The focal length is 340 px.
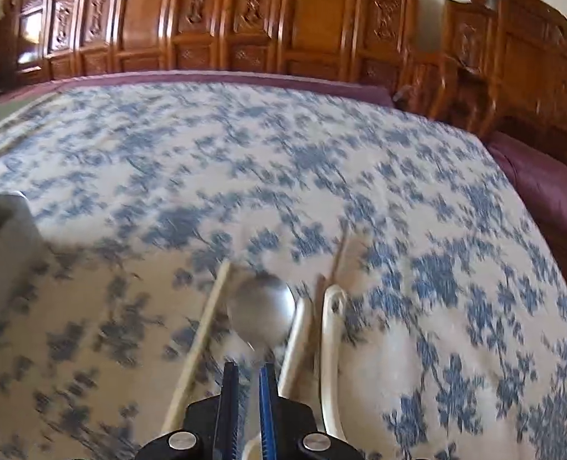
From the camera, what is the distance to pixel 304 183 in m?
0.37

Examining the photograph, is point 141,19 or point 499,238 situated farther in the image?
point 141,19

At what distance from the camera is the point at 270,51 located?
1177 mm

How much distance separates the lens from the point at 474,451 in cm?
15.8

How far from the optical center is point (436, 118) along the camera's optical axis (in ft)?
2.30

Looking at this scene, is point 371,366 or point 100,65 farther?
point 100,65

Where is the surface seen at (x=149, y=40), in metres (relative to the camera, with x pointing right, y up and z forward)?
(-0.521, 0.824, 1.203)

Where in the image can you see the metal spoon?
(260, 305)

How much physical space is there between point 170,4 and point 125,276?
4.461 ft

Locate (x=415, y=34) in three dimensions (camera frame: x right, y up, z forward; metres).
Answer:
(0.496, 0.745, 1.057)

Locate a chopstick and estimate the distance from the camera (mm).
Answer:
(194, 349), 200 mm

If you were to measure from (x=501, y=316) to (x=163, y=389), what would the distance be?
274 millimetres

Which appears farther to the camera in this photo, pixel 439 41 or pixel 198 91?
pixel 439 41

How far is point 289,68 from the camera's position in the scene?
1.20m

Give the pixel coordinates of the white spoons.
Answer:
[331, 338]

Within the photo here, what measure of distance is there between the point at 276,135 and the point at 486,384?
38.8 cm

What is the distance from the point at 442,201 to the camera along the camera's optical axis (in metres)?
0.38

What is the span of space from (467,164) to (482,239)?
0.678 feet

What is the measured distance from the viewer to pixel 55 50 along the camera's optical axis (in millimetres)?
1244

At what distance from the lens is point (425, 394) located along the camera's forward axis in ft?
0.62
